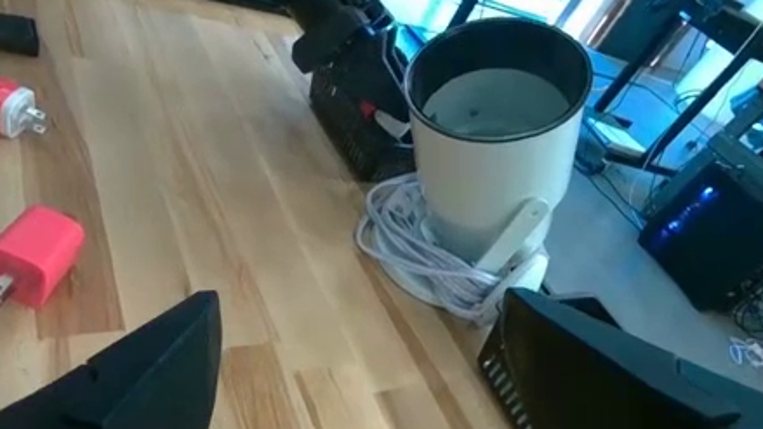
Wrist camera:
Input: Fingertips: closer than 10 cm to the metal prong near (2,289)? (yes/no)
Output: No.
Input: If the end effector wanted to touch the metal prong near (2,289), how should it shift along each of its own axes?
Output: Left by 16.4 cm / down by 7.3 cm / forward by 14.3 cm.
